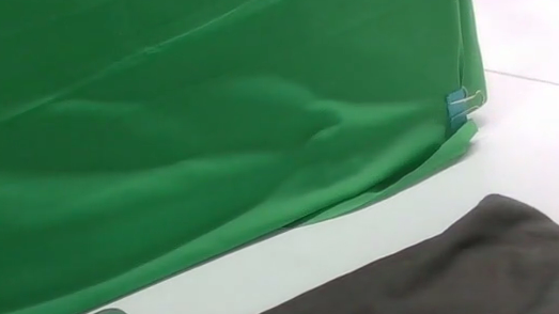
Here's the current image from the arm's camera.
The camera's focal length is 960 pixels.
I'd like the distance from the camera to point (518, 14). No need to be exact. Answer in a sentence. -> In this image, the depth of point (518, 14) is roughly 130 centimeters.
How far is point (446, 37) from point (518, 14)? No need to be exact. Answer in a sentence. -> Going straight from point (446, 37) to point (518, 14) covers 45 centimeters.
camera to point (491, 80) distance pls
No need to be exact. Answer in a sentence. -> The range from the camera to point (491, 80) is 109 centimeters.
Point (334, 154) is how far from the camera? No need to be exact. Answer in a sentence. -> Measured from the camera, point (334, 154) is 84 centimeters away.
Looking at this photo, what's the depth of point (358, 107)? No need to be exact. Answer in a sentence. -> The z-distance from the camera to point (358, 107) is 85 centimeters.
Determine the distance from point (491, 80) to point (334, 154). No need to be exact. Answer in a sentence. -> The distance from point (491, 80) to point (334, 154) is 32 centimeters.
Report the point-to-point distance between point (56, 46) and point (220, 94). No need to be exact. Answer in a sentence. -> The distance separating point (56, 46) and point (220, 94) is roughly 15 centimeters.
Distance of point (446, 37) from the lens? No need to be exact. Answer in a sentence. -> Looking through the camera, point (446, 37) is about 89 centimeters away.
